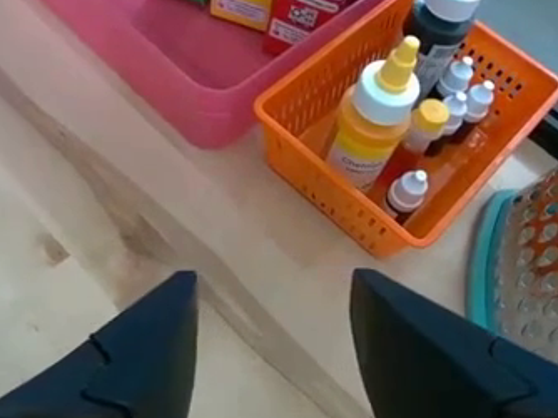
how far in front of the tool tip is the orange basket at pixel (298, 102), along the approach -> About 217mm, forward only.
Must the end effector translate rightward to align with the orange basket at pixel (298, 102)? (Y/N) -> Y
